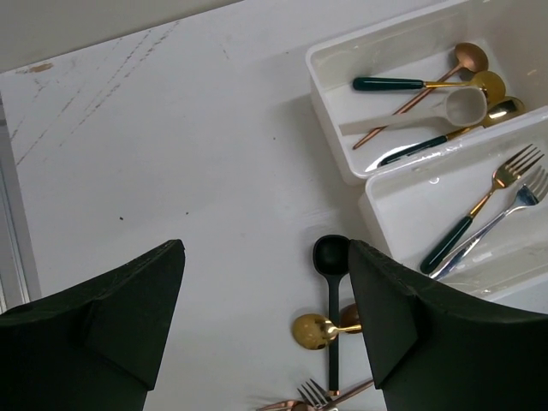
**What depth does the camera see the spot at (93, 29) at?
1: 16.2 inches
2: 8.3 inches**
1: 16.2 inches

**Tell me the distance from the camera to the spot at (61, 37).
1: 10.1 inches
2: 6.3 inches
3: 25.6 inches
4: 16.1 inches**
4: 16.1 inches

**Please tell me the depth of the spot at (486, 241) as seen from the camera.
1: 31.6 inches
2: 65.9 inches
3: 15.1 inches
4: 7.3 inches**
3: 15.1 inches

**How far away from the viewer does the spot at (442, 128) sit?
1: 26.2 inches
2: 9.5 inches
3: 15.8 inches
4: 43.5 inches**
3: 15.8 inches

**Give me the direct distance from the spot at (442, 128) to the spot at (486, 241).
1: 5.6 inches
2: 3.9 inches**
1: 5.6 inches

